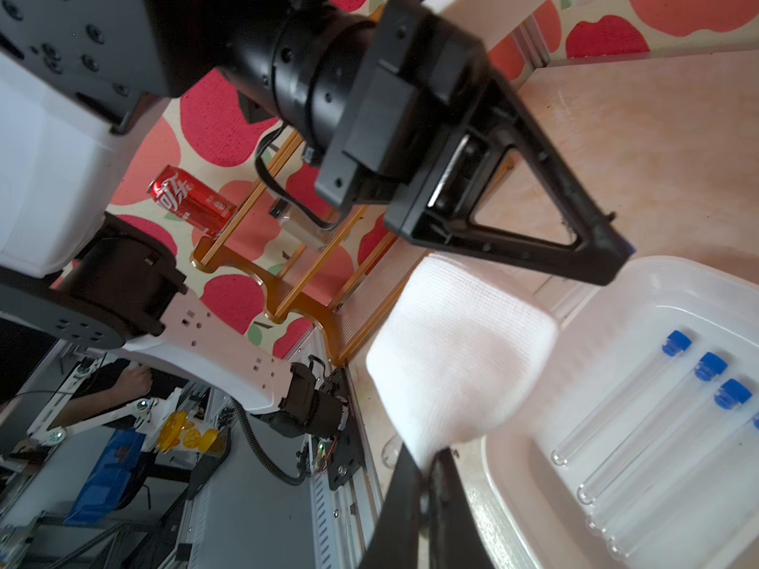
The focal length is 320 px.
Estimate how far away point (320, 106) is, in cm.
11.9
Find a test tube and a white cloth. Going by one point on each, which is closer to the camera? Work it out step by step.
Test tube: at (676, 344), depth ≈ 28.5 cm
White cloth: at (471, 346), depth ≈ 8.7 cm
Depths: 8.7 < 28.5
Closer: white cloth
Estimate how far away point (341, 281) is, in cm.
78.9
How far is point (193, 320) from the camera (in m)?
0.339
